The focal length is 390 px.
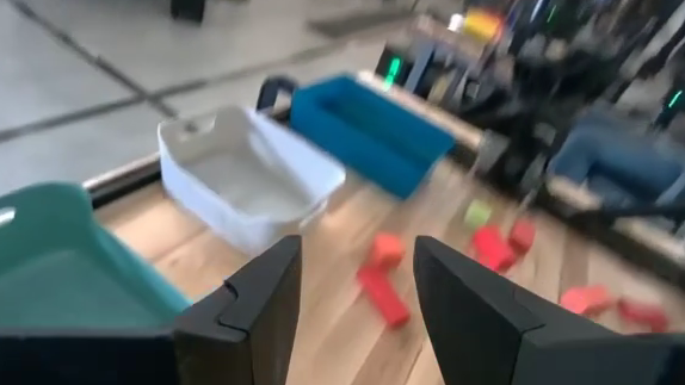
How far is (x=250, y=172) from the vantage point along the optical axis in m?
0.528

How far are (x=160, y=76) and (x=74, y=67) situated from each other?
0.447 meters

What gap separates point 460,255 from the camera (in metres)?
0.093

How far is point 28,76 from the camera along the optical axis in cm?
189.8

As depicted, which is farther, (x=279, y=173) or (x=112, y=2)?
(x=112, y=2)

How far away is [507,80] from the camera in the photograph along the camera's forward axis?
0.565m

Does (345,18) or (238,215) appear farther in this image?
(345,18)

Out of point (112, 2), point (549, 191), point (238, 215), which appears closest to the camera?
point (238, 215)

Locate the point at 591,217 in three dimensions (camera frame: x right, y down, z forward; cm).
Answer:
(44.0, 4.4, 69.5)

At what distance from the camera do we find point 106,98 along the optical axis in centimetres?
197.4

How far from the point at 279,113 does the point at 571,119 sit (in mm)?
448

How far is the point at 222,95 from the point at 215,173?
202.0 cm

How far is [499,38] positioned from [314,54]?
1.962 metres

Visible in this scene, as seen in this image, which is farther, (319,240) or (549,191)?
(549,191)

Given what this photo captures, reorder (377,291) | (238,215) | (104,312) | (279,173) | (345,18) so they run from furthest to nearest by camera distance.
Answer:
(345,18) > (279,173) > (377,291) > (238,215) > (104,312)

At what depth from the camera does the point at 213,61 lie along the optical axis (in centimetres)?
266.6

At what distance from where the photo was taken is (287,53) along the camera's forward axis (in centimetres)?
318.5

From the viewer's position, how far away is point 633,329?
0.543 meters

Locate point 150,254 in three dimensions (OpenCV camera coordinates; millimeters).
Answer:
(-196, 63, 387)

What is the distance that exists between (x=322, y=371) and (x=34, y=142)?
1823 mm

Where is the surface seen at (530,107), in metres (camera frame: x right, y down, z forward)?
(0.275, -0.124, 0.572)

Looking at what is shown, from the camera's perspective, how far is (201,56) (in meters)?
2.676

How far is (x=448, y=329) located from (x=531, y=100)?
1.858ft
